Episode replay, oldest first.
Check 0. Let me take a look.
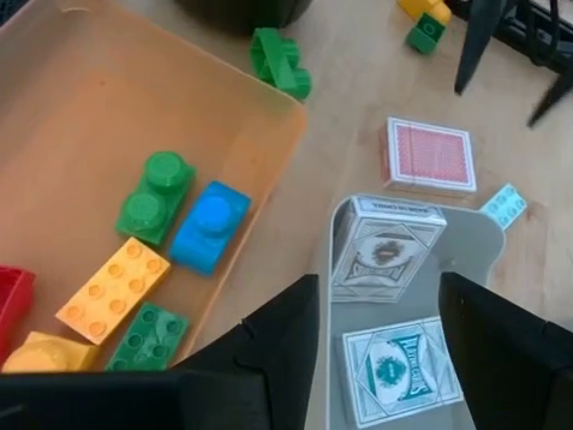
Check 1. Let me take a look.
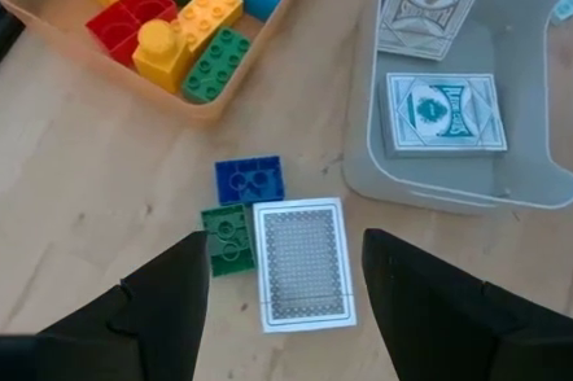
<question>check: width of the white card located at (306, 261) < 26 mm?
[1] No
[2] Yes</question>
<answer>1</answer>
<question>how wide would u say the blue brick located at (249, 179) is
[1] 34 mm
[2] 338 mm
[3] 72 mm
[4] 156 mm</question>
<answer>1</answer>
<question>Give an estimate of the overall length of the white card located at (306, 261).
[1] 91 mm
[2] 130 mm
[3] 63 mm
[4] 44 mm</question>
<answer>1</answer>
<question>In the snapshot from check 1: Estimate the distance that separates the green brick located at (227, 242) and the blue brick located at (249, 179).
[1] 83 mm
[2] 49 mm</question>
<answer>2</answer>
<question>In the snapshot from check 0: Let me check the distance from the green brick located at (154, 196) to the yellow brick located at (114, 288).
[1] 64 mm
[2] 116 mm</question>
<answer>1</answer>
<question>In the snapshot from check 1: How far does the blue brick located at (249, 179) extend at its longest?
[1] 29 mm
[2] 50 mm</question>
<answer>2</answer>
